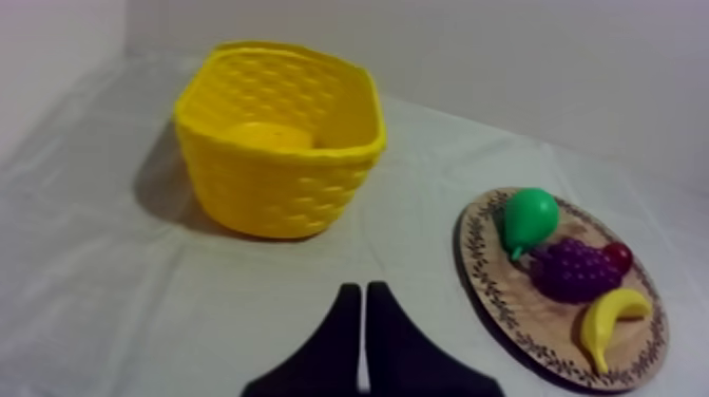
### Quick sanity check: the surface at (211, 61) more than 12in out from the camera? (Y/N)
Y

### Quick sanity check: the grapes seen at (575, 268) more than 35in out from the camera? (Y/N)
N

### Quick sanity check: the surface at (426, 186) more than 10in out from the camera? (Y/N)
Y

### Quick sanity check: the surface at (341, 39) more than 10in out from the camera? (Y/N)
Y

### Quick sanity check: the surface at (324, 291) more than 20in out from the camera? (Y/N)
N

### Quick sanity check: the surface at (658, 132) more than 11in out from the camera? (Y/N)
Y

